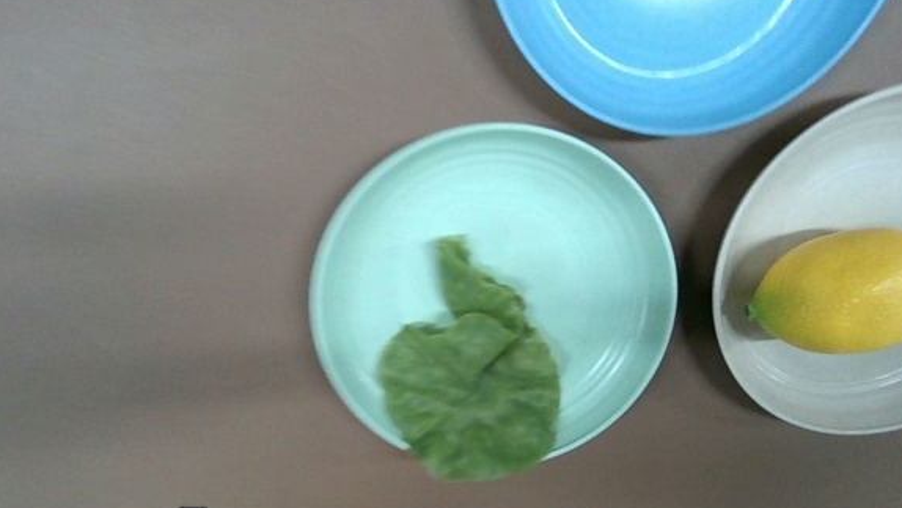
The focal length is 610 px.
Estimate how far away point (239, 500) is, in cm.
40.5
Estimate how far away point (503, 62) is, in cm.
31.8
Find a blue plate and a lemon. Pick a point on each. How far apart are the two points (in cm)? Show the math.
Blue plate: at (668, 30), depth ≈ 30.6 cm
Lemon: at (847, 293), depth ≈ 29.5 cm
Difference in the image plane ≈ 15.7 cm
Depth difference = 30.6 - 29.5 = 1.1 cm
Total distance = sqrt(difference in the image plane^2 + depth difference^2) = sqrt(15.7^2 + 1.1^2) = 15.7 cm
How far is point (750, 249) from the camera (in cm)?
34.2
